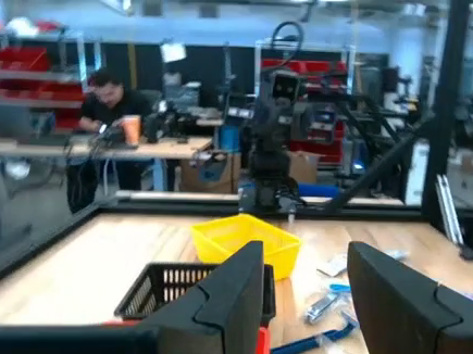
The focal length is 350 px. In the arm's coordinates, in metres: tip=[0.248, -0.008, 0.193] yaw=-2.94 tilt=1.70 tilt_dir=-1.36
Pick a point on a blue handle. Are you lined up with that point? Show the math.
Blue handle: pixel (284, 352)
Going straight down, the gripper lands: below the picture
Error right in the picture ≈ 0.012 m
Error up in the picture ≈ 0.208 m
Picture right, in the arm's axes = (cos(yaw), sin(yaw)) = (cos(-2.94), sin(-2.94)) = (-0.980, -0.200)
Picture up, in the arm's axes = (-sin(yaw), cos(yaw)) = (0.200, -0.980)
Move = error right · picture right + error up · picture up = 0.012 · (-0.980, -0.200) + 0.208 · (0.200, -0.980) = (0.030, -0.206) m
New position = tip + move = (0.248, -0.008) + (0.030, -0.206) = (0.278, -0.214) m
Distance to move = √(0.030² + (-0.206)²) = 0.208 m
Lined up (within 0.02 m)? 0.208 ≥ 0.02, so no
